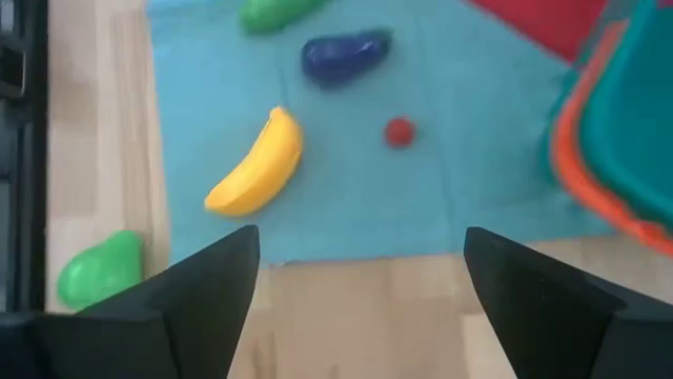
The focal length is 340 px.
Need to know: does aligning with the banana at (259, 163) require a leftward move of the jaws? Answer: yes
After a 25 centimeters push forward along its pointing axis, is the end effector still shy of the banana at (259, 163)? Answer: no
